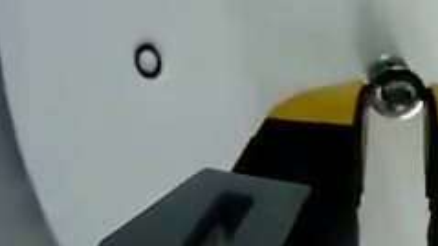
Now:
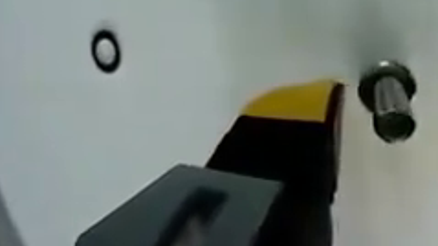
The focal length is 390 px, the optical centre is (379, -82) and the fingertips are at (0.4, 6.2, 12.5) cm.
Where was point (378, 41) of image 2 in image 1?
[381, 48]
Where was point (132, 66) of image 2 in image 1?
[173, 72]
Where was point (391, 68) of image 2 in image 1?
[399, 72]
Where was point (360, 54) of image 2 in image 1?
[366, 60]
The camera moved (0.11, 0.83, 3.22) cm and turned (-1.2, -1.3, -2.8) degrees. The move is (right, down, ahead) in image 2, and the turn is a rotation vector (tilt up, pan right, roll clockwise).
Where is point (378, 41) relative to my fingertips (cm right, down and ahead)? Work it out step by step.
Same point in image 1: (381, 48)
Lens distortion: small
Corrected for the turn = (381, 48) rotated by (1.2, 1.3, 2.8) degrees = (384, 39)
Disparity in x = 384 - 378 = 6 px, too small to triangulate
Estimated depth ≈ 14.1 cm
Right of the camera ≈ 0.0 cm
Down from the camera ≈ 4.6 cm
Offset = (right, down, depth) - fingertips = (0.0, 4.6, 14.1) - (0.4, 6.2, 12.5) = (-0.4, -1.6, 1.6) cm
Between the fingers? no
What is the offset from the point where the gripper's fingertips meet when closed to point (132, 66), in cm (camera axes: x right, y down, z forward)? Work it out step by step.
Same point in image 1: (173, 72)
Lens distortion: too large to triangulate
Estimated depth ≈ 13.4 cm
Right of the camera ≈ -10.6 cm
Down from the camera ≈ 6.3 cm
Offset = (right, down, depth) - fingertips = (-10.6, 6.3, 13.4) - (0.4, 6.2, 12.5) = (-11.0, 0.1, 0.9) cm
Between the fingers? no
